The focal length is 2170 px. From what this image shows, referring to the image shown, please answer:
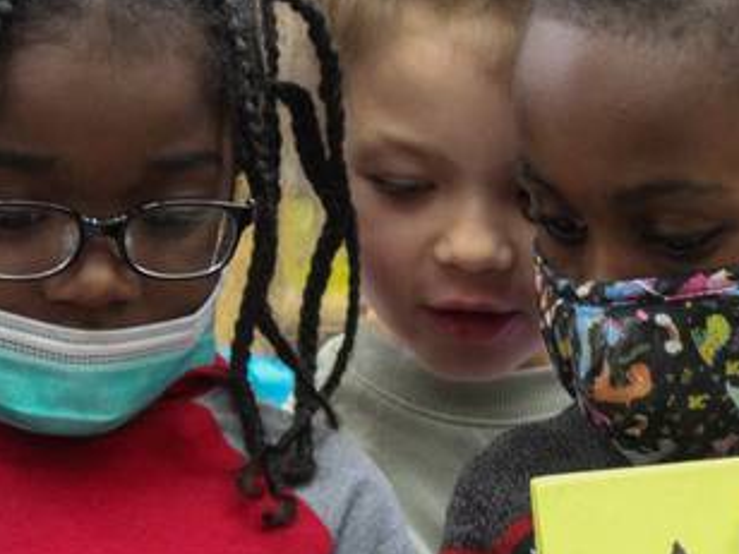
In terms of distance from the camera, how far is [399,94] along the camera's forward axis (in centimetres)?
158

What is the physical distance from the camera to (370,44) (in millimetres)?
1626

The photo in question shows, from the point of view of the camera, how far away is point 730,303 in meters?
1.20

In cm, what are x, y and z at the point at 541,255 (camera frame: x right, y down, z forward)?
(10, -1, 128)

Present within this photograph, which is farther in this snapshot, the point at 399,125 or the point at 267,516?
the point at 399,125

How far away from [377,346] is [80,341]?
1.56 ft

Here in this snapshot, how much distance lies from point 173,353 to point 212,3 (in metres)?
0.22

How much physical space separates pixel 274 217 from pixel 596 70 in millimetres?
265

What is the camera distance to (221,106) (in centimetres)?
134

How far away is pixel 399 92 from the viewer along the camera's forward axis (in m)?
1.58

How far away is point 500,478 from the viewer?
1.27m

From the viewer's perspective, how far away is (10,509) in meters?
1.32

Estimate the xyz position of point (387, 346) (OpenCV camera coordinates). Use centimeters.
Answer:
(1, 5, 171)

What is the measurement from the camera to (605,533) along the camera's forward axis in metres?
1.10

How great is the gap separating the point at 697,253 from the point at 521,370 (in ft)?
1.62

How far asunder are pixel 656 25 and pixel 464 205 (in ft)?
1.16

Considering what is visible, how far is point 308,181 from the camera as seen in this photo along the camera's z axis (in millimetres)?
1548

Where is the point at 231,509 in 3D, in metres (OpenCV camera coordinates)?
(-0.09, 0.14, 1.34)

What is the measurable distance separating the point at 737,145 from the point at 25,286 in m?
0.42

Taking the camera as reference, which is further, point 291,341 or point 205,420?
point 291,341
